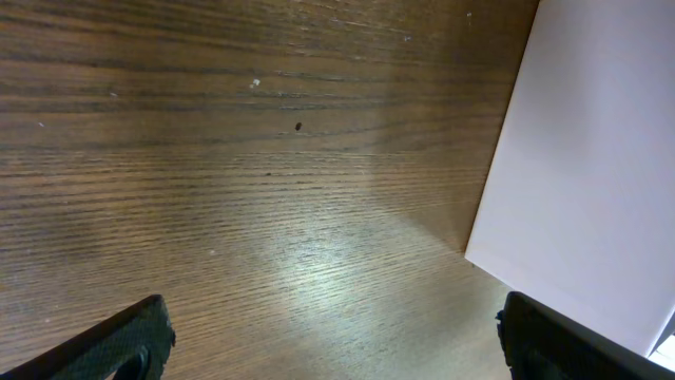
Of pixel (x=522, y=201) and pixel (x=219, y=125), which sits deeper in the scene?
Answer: Pixel (x=522, y=201)
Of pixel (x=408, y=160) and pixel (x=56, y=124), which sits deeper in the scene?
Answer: Pixel (x=408, y=160)
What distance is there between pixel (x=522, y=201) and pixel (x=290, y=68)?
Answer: 139 mm
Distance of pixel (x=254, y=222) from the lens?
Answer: 127 mm
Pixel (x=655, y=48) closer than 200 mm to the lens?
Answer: Yes
